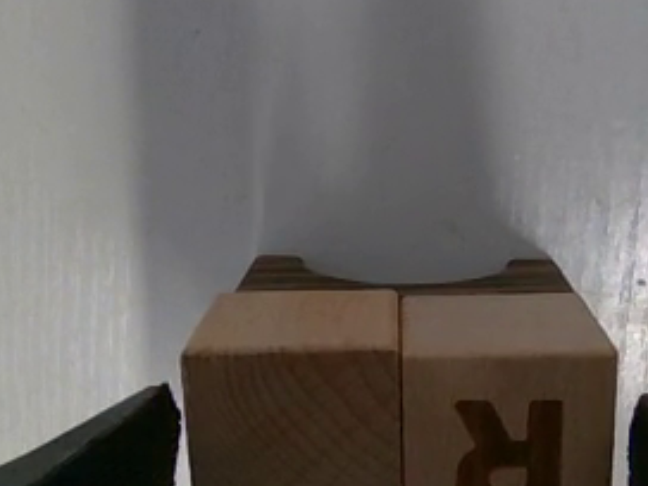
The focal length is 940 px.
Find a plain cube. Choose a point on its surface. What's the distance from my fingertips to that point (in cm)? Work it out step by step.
Where the fingertips would meet: pixel (397, 410), depth ≈ 14.9 cm
Plain cube: pixel (291, 375), depth ≈ 12.9 cm
Ahead = object depth − fingertip depth = 12.9 − 14.9 = -2.0 cm
Right of the fingertips ≈ -1.4 cm
Down from the fingertips ≈ -0.7 cm
Total distance = √(ahead² + right² + down²) = √((-2.0)² + (-1.4)² + (-0.7)²) = 2.5 cm
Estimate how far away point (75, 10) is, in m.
0.169
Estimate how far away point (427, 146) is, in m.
0.178
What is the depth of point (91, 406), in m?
0.191
